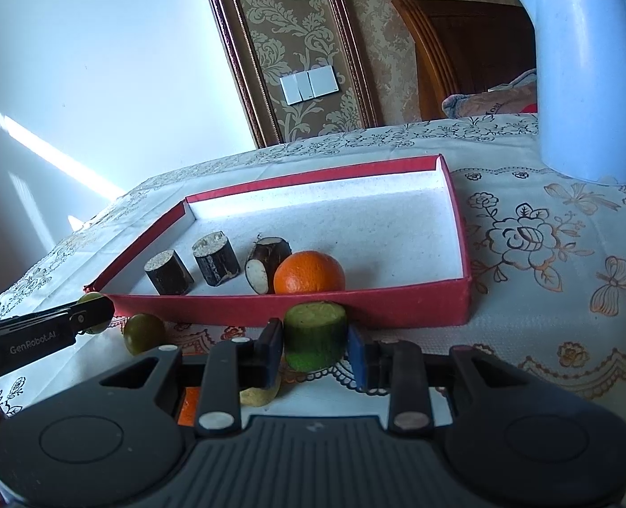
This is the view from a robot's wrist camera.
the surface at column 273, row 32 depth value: 819 millimetres.
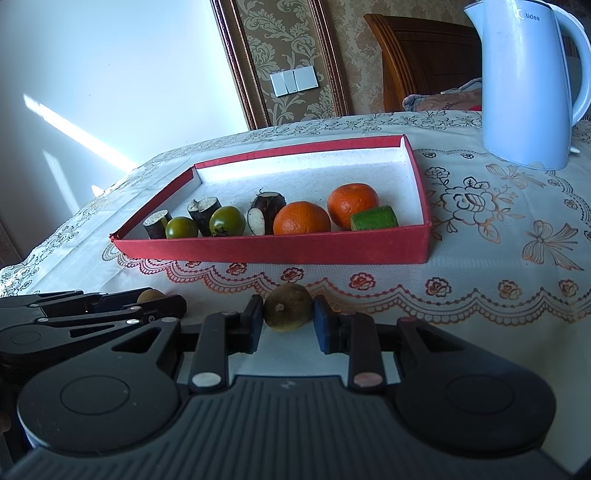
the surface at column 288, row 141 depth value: 500 millimetres.
